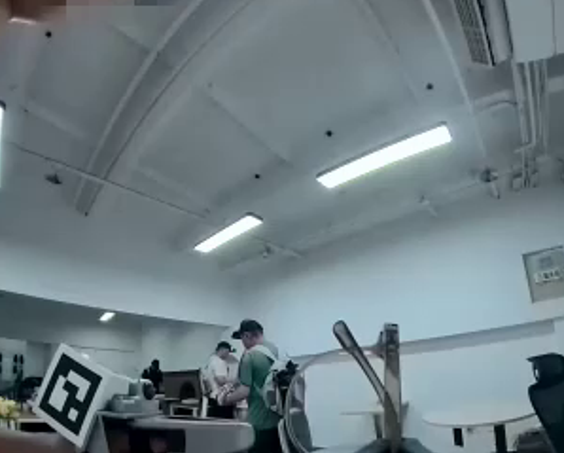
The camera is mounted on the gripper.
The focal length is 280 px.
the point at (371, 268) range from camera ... 3.6 meters
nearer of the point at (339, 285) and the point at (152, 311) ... The point at (339, 285)
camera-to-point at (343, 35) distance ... 2.1 meters
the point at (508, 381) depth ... 1.9 meters
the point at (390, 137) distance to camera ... 2.7 meters
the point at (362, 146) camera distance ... 3.0 meters
